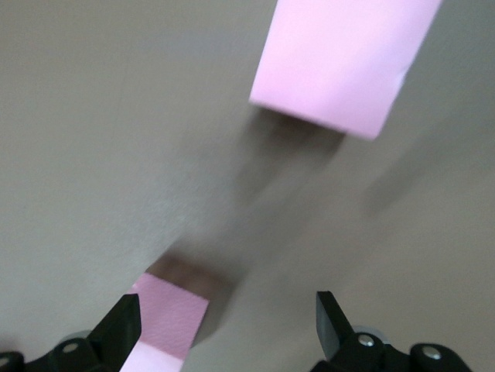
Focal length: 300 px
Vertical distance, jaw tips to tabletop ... 62 mm
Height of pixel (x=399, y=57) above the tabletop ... 61 mm
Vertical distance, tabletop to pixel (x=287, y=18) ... 61 mm
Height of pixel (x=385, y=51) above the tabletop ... 61 mm
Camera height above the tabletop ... 195 mm
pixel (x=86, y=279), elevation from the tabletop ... 0 mm
